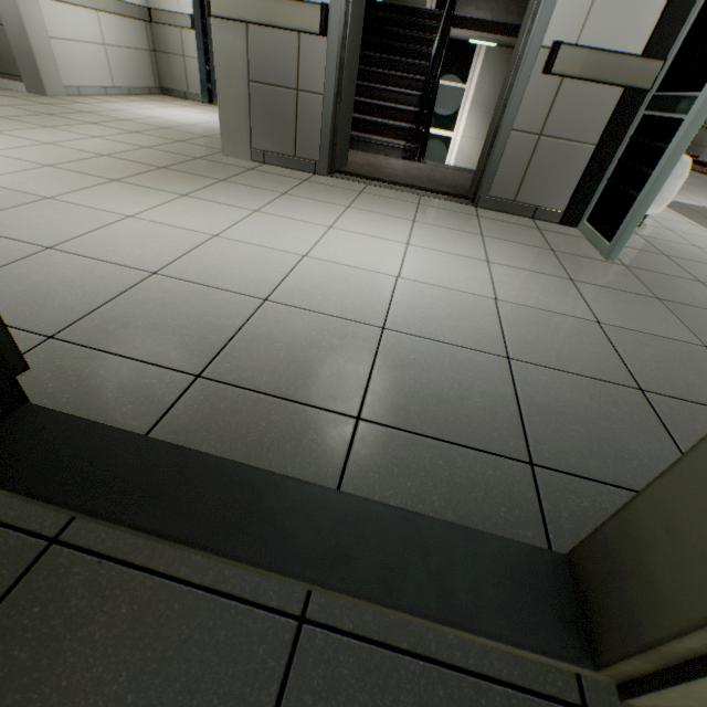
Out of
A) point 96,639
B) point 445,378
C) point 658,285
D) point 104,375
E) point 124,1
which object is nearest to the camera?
point 96,639

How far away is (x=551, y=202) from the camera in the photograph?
304cm

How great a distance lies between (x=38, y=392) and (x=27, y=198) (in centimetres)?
168

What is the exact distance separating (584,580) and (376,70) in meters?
6.25

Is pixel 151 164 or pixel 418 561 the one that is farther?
pixel 151 164

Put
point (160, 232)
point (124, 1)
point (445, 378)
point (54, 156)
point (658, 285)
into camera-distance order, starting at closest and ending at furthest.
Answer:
point (445, 378) → point (160, 232) → point (658, 285) → point (54, 156) → point (124, 1)

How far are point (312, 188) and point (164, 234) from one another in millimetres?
1466

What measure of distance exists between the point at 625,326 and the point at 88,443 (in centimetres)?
218

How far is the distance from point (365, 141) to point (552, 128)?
249 cm

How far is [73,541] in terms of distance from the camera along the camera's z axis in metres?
0.68

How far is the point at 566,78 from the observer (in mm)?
2566

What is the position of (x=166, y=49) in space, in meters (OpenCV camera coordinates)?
(-3.16, -5.14, 5.97)

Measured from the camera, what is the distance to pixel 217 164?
3.10 m

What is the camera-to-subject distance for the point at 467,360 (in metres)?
1.33

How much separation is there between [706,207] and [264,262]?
6.61 m

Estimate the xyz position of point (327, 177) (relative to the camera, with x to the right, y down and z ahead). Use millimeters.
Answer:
(-241, -1636, 3283)

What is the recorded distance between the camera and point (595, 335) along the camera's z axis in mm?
1625

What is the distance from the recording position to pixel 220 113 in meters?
3.16

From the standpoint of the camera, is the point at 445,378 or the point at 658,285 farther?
the point at 658,285

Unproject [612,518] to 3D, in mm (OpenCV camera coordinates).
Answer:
(484, 309, 661)

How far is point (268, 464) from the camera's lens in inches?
34.4

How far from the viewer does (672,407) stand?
1.28 metres

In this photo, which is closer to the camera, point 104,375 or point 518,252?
point 104,375
